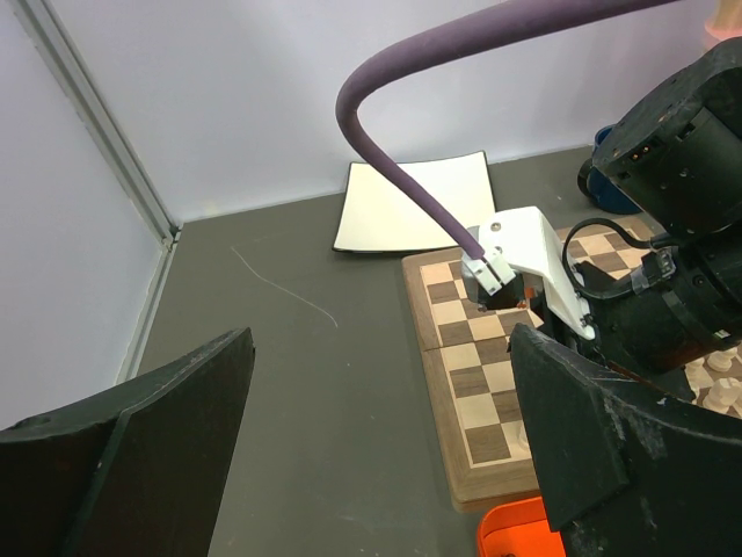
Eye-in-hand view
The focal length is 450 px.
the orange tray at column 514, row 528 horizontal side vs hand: Right
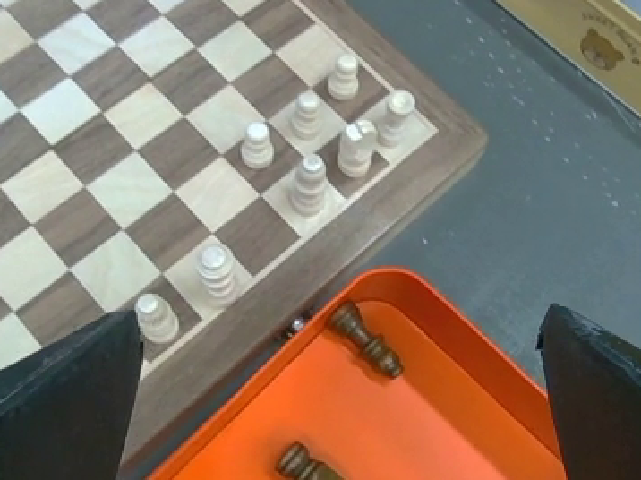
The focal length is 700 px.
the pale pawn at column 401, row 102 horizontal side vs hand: Right
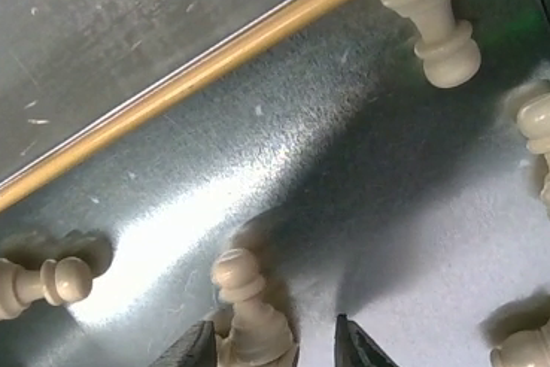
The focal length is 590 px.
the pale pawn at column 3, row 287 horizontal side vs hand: Left
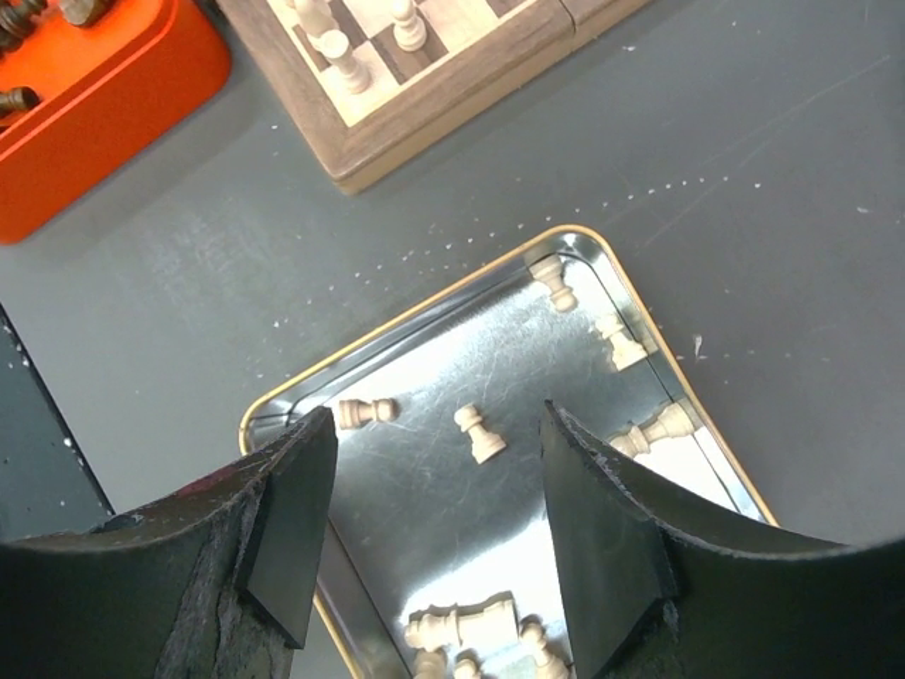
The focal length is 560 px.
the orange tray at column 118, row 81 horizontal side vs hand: Left
